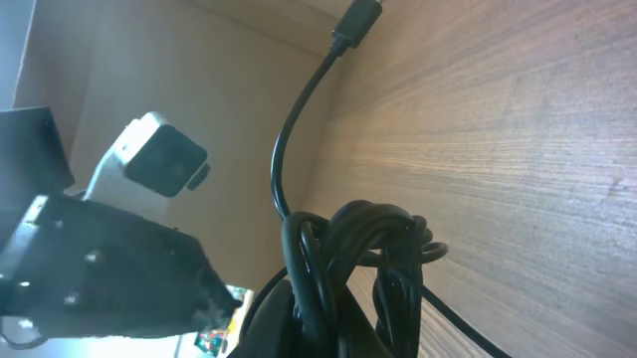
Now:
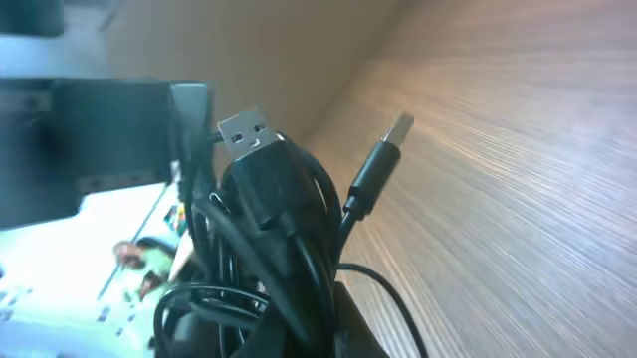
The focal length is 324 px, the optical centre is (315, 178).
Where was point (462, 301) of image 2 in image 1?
[483, 311]
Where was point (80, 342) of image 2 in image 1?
out of view
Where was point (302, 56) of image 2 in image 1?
[269, 138]
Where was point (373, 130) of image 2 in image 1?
[352, 178]
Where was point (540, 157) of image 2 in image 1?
[496, 144]
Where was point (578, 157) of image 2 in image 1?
[525, 131]
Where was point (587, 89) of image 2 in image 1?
[507, 73]
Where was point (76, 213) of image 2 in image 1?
moved
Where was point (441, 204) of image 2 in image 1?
[430, 222]
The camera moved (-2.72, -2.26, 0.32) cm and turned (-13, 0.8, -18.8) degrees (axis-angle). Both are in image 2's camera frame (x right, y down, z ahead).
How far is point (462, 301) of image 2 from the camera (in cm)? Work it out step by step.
Same point in image 1: (483, 311)
Lens distortion: small
Without the rotation = (483, 311) rotated by (13, -0.8, 18.8) degrees = (429, 273)
Shift in x = 429 − 462 = -33 px
Pixels from centre = 429 − 315 = 114 px
Depth = (focal length × move right − pixels from centre × move ahead) ÷ shift = (324 × (-2.72) − 114 × 0.32) ÷ (-33) = (-881.28 − 36.48) ÷ (-33) = -917.76 ÷ (-33) = 27.8 cm
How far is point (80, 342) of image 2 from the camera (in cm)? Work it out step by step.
Same point in image 1: out of view, so can't triangulate
Depth ≈ 33.1 cm
